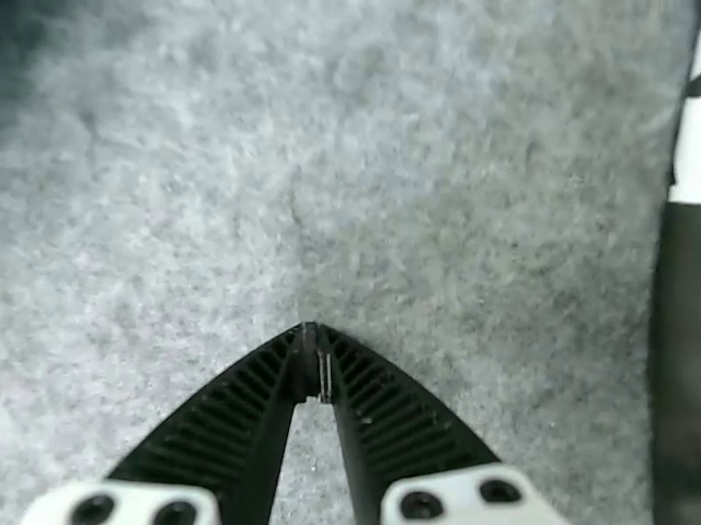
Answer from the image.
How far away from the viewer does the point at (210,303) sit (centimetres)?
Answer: About 12 cm from the camera.
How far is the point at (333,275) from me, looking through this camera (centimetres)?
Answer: Around 12 cm.
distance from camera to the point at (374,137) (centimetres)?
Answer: Approximately 11 cm.
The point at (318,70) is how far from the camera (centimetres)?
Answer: Approximately 11 cm.
